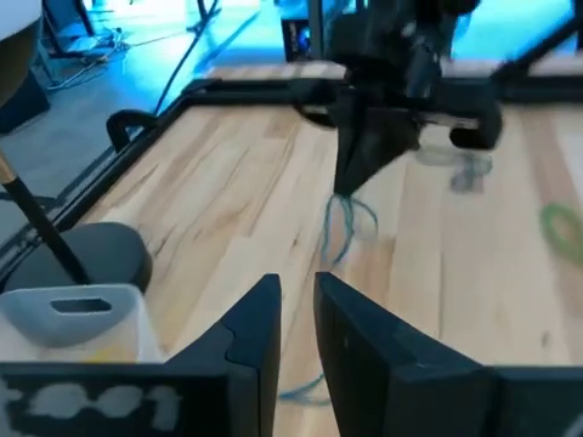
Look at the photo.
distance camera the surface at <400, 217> 44.0cm, roughly.
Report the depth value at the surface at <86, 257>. Roughly 40.8cm.
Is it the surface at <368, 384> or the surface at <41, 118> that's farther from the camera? the surface at <41, 118>
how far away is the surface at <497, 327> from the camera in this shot Its depth is about 32.9cm.
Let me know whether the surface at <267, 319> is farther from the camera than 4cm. yes
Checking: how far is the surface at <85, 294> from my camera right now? I'd say 30.5cm.
